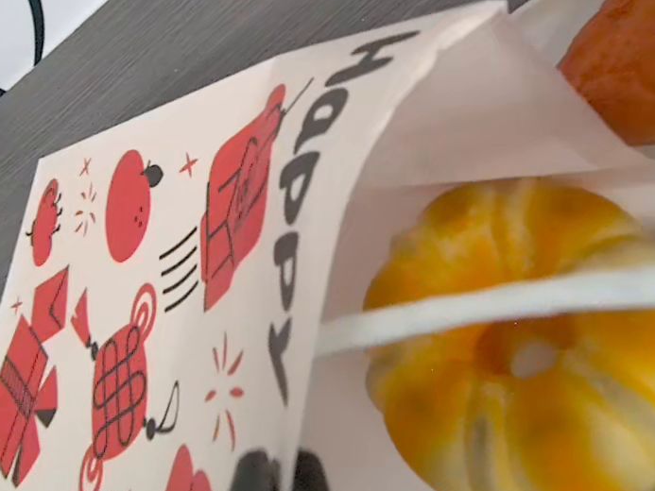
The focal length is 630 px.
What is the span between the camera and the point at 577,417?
149 mm

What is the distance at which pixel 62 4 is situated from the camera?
503 mm

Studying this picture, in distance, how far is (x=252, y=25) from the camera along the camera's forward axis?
1.302 feet

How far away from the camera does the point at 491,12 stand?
11.3 cm

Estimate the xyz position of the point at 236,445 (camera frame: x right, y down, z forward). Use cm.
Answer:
(-1.4, 2.8, 10.3)

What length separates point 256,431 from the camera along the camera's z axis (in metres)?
0.10

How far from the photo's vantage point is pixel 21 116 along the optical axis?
497 millimetres

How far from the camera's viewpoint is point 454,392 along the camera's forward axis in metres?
0.16

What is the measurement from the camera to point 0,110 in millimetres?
514

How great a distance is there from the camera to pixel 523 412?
154 millimetres

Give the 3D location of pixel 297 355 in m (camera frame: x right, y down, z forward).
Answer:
(-0.004, 0.013, 0.089)
